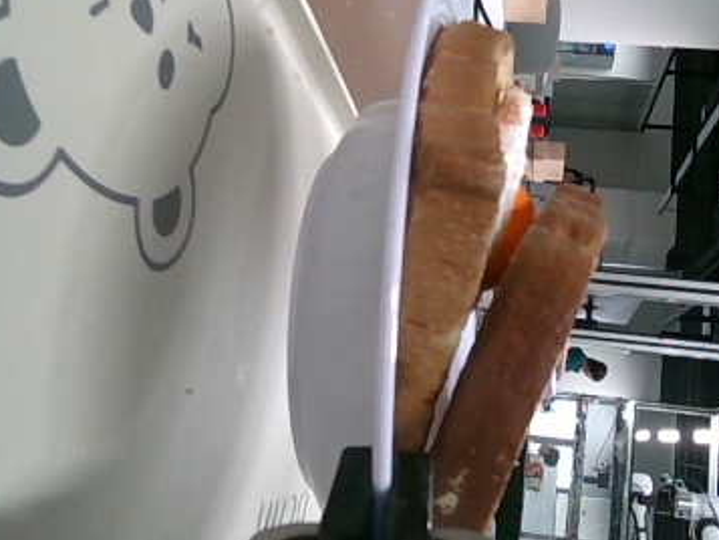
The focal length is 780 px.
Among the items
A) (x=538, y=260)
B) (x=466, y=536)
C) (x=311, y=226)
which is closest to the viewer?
(x=466, y=536)

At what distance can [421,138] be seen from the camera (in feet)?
0.464

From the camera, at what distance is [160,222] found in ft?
0.721

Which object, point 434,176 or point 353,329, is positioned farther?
point 353,329

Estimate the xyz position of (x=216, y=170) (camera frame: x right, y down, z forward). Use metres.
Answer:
(-0.045, -0.032, 0.252)

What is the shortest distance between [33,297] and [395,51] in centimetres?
38.3

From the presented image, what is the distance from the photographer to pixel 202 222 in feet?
0.808

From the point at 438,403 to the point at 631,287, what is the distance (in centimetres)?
141.5

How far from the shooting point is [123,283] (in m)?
0.204

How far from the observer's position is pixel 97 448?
200 millimetres

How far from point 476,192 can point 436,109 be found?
1.8 centimetres

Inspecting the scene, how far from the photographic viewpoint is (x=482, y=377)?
0.535ft

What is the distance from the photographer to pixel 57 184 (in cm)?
17.2

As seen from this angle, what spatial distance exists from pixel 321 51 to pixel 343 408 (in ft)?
0.611

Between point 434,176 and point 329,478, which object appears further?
point 329,478

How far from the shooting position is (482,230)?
5.62 inches

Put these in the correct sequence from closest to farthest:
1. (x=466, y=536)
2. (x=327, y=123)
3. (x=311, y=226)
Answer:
(x=466, y=536) < (x=311, y=226) < (x=327, y=123)

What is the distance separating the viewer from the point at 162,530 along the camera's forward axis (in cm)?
24.2

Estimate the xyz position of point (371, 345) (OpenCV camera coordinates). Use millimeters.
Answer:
(3, 15, 161)

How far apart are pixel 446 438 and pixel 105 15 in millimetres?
122

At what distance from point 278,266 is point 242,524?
0.332 ft

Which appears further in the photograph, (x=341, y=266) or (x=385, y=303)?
(x=341, y=266)

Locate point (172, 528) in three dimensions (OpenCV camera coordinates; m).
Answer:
(-0.056, 0.079, 0.248)
